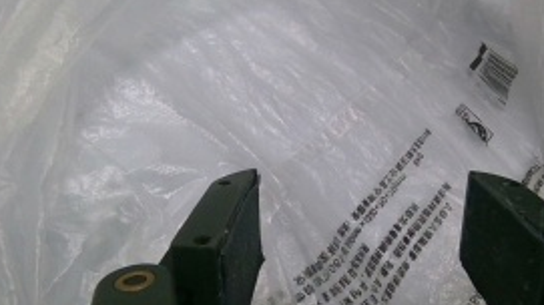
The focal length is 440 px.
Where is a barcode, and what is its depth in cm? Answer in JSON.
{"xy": [494, 71], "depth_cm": 22.6}
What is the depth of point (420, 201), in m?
0.168
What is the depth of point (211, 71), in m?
0.155
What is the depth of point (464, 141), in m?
0.193
